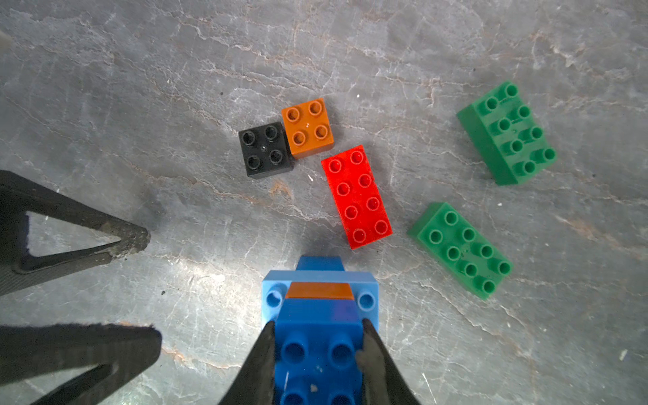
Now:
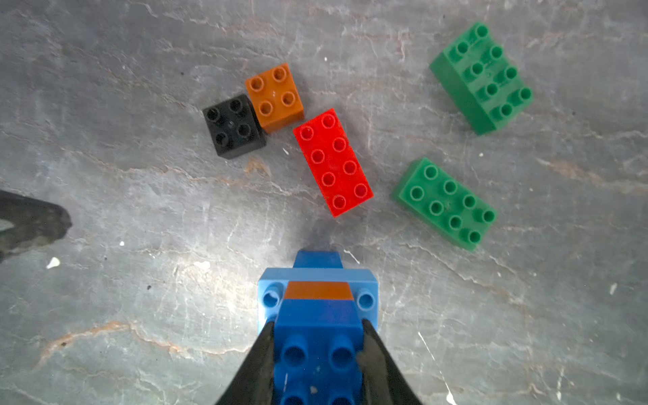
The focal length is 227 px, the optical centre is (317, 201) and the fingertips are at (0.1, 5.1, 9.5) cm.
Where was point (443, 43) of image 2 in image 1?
[472, 94]
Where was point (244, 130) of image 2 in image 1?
[276, 156]
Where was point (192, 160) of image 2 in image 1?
[220, 176]
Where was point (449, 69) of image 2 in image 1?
[476, 120]
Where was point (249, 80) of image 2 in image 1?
[286, 110]
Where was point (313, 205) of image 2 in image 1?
[331, 233]
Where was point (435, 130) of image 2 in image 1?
[456, 175]
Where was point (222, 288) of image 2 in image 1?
[234, 303]
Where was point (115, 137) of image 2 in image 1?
[151, 145]
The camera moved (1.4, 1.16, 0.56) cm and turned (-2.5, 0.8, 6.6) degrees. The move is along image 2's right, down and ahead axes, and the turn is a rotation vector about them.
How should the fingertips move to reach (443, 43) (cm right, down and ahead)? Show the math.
In image 1: (472, 94)
Lens distortion: small, but non-square pixels can throw off triangulation
Depth by eye ≈ 17.2 cm
Right of the camera ≈ 9.6 cm
Down from the camera ≈ -11.2 cm
From the fingertips = (right, down, depth) − fingertips = (9.6, -11.2, 17.2) − (0.1, 5.1, 9.5) = (9.5, -16.3, 7.7) cm
Between the fingers? no
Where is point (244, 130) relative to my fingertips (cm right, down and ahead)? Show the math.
In image 1: (276, 156)
Lens distortion: small
Without the rotation = (276, 156) rotated by (2.5, -0.8, -6.6) degrees = (267, 151)
Shift in x = 267 − 244 = 23 px
Pixels from centre = 267 − 317 = -50 px
Depth = (focal length × move right − pixels from centre × move ahead) / shift = (227 × 1.4 − (-50) × 0.56) / 23 = (317.8 − (-28)) / 23 = 345.8 / 23 = 15.0 cm
Right of the camera ≈ -4.8 cm
Down from the camera ≈ -4.4 cm
From the fingertips = (right, down, depth) − fingertips = (-4.8, -4.4, 15.0) − (0.1, 5.1, 9.5) = (-4.9, -9.5, 5.5) cm
Between the fingers? no
